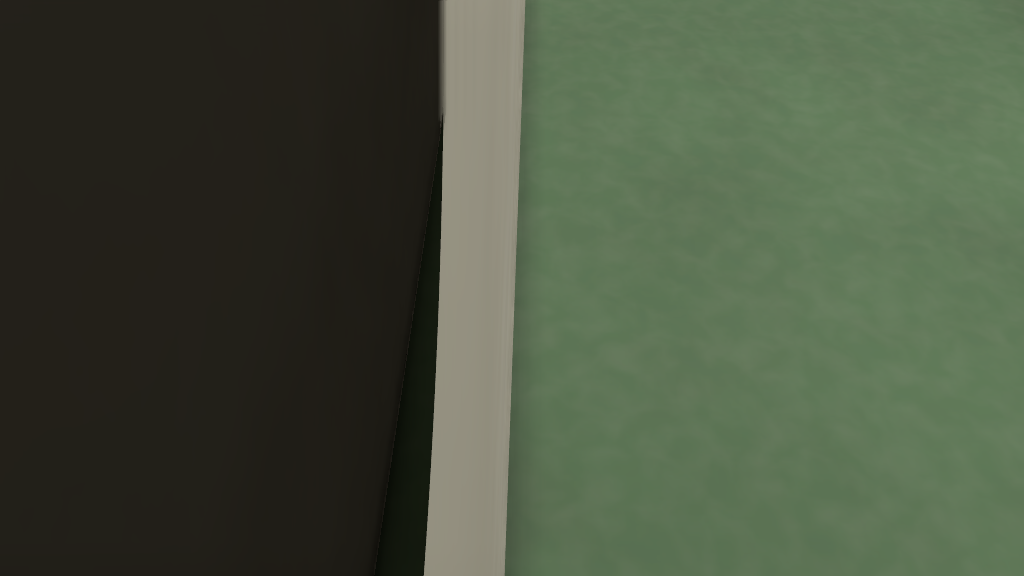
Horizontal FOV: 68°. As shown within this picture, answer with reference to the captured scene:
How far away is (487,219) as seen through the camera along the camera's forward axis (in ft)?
0.16

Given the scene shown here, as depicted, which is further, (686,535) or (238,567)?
(686,535)

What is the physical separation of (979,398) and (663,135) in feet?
2.22

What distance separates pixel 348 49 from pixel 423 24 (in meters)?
0.51

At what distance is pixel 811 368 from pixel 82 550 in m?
0.98

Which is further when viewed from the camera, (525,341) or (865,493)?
(525,341)

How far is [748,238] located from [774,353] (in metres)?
0.23

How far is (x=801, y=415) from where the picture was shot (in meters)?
1.01

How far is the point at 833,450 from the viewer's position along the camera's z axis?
3.204 ft

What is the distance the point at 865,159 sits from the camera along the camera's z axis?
53.96 inches

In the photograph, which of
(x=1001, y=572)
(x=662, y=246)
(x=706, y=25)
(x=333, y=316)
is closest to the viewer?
(x=333, y=316)

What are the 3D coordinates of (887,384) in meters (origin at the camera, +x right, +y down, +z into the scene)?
(0.520, 0.134, 1.046)

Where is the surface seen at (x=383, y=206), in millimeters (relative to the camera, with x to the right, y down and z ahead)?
(-144, -91, 847)

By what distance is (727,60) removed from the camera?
62.13 inches

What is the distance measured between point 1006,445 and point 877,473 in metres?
0.19

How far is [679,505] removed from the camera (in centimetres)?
92.3

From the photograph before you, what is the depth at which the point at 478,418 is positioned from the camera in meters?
0.05

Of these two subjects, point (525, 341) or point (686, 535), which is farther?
point (525, 341)

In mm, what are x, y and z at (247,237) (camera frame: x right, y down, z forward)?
(-149, -28, 424)

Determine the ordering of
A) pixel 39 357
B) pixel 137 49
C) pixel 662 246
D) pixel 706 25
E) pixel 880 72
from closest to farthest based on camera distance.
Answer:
pixel 39 357 < pixel 137 49 < pixel 662 246 < pixel 880 72 < pixel 706 25

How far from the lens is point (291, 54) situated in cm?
49.3

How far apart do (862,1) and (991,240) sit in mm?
782

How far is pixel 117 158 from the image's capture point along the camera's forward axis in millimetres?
285
